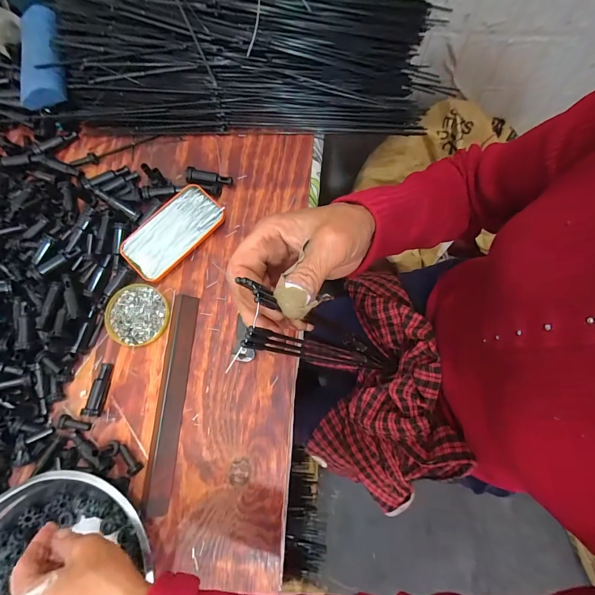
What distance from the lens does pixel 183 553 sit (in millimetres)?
392

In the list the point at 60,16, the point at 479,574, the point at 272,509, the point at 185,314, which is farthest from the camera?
the point at 479,574

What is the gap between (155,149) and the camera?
1.728ft

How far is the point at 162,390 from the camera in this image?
1.418 ft

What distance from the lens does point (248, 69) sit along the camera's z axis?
516mm

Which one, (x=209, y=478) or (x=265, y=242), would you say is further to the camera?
(x=209, y=478)

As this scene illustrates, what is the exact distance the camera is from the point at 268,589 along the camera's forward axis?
0.376 meters

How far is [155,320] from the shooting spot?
0.455 metres

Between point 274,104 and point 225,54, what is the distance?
4.06 inches

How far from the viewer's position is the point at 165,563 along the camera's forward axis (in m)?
0.389

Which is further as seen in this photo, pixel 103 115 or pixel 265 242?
pixel 103 115

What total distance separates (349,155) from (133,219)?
77.4cm

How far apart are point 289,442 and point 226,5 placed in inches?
25.33

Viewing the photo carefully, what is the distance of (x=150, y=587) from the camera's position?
0.880 ft

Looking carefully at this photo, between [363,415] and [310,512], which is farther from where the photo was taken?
[310,512]

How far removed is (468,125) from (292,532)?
1189 mm

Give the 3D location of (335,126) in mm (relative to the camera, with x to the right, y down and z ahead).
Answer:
(59, -268, 518)

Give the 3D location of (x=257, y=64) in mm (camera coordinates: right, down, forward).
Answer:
(-61, -362, 515)

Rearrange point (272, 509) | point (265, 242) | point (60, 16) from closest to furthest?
1. point (265, 242)
2. point (272, 509)
3. point (60, 16)

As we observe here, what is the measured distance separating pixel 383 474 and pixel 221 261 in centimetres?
43.7

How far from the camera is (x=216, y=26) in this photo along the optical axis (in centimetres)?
50.2

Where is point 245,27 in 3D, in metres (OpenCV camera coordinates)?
(-0.079, -0.412, 0.506)

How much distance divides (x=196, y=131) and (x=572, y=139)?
480mm
